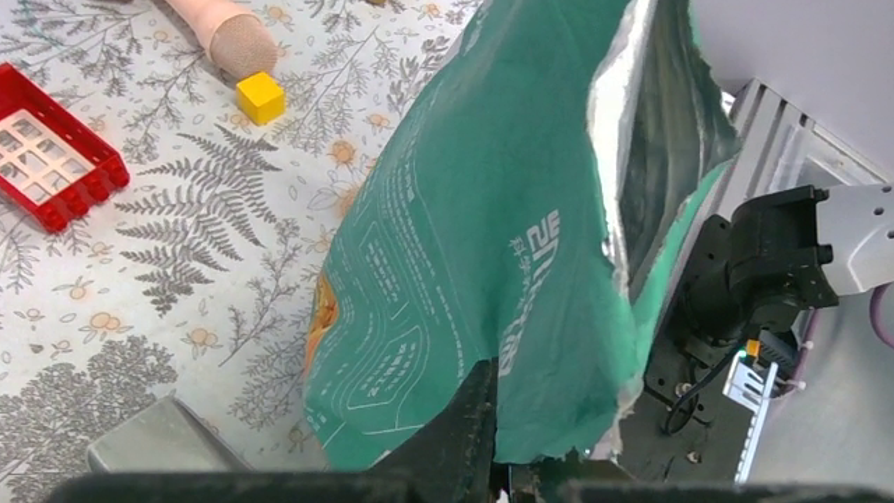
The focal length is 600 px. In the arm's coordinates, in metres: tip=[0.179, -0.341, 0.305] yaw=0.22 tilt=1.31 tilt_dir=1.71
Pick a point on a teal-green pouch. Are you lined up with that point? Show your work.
Teal-green pouch: pixel (429, 306)
Spot straight below the gripper: (503, 375)
Offset right in the picture ≈ -0.014 m
Offset up in the picture ≈ 0.030 m
Picture right, in the arm's axes = (cos(yaw), sin(yaw)) = (cos(0.22), sin(0.22)) = (0.976, 0.218)
Picture up, in the arm's axes = (-sin(yaw), cos(yaw)) = (-0.218, 0.976)
Move = offset right * picture right + offset up * picture up = -0.014 * (0.976, 0.218) + 0.030 * (-0.218, 0.976) = (-0.020, 0.026) m
Goal = tip + move = (0.179, -0.341) + (-0.020, 0.026) = (0.159, -0.315) m
Length of the move = sqrt((-0.020)^2 + 0.026^2) = 0.033 m
Lined up (within 0.02 m)? 0.033 >= 0.02, so no
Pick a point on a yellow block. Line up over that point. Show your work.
Yellow block: pixel (260, 94)
Spot straight below the gripper: (503, 375)
Offset right in the picture ≈ -0.116 m
Offset up in the picture ≈ 0.286 m
Picture right, in the arm's axes = (cos(yaw), sin(yaw)) = (cos(0.22), sin(0.22)) = (0.976, 0.218)
Picture up, in the arm's axes = (-sin(yaw), cos(yaw)) = (-0.218, 0.976)
Move = offset right * picture right + offset up * picture up = -0.116 * (0.976, 0.218) + 0.286 * (-0.218, 0.976) = (-0.176, 0.254) m
Goal = tip + move = (0.179, -0.341) + (-0.176, 0.254) = (0.003, -0.087) m
Length of the move = sqrt((-0.176)^2 + 0.254^2) = 0.309 m
Lined up before moving (within 0.02 m)? 0.309 >= 0.02, so no
